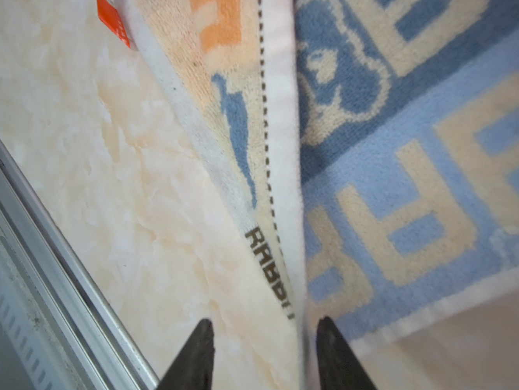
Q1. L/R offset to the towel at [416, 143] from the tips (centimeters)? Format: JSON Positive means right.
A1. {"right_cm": 6.1}

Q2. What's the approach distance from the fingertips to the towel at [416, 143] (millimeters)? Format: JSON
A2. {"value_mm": 34}

